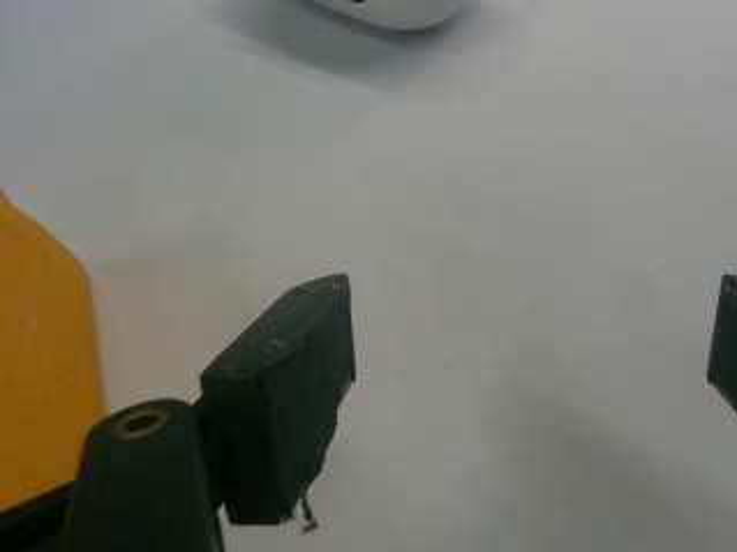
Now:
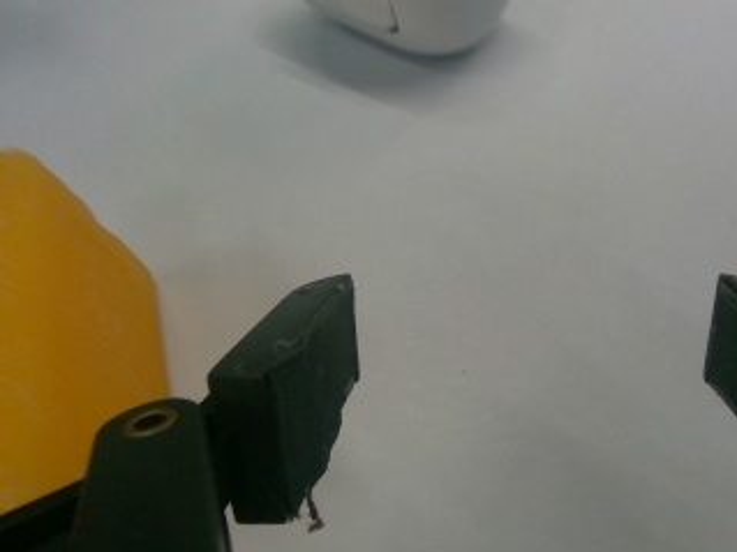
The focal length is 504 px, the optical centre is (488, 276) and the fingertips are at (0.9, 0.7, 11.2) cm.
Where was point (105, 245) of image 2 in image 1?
[22, 233]
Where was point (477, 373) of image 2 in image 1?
[463, 367]
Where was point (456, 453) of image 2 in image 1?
[446, 454]
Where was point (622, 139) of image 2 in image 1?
[608, 121]
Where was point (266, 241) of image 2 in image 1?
[218, 231]
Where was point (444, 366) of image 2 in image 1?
[427, 361]
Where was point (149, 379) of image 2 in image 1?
[75, 383]
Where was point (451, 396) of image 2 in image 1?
[437, 392]
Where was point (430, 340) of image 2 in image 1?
[410, 335]
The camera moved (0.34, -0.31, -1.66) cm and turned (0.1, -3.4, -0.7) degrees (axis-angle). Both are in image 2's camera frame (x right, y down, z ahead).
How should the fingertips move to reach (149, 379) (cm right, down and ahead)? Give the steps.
In image 1: (75, 383)
Lens distortion: small
Without the rotation = (75, 383) rotated by (-0.1, 3.4, 0.7) degrees = (121, 374)
Shift in x = 121 - 149 = -28 px
Pixels from centre = 121 - 488 = -367 px
Depth = (focal length · move right - pixels from centre · move ahead) / shift = (504 · 0.34 - (-367) · (-1.66)) / (-28) = (171.36 - 609.22) / (-28) = -437.86 / (-28) = 15.6 cm
Right of the camera = (x - centre x) · depth / focal length = (149 - 488) · 15.6 / 504 = -10.5 cm
Down from the camera = (y - centre y) · depth / focal length = (379 - 276) · 15.6 / 504 = 3.2 cm
From the fingertips = (right, down, depth) - fingertips = (-10.5, 3.2, 15.6) - (0.9, 0.7, 11.2) = (-11.4, 2.5, 4.4) cm
Between the fingers? no
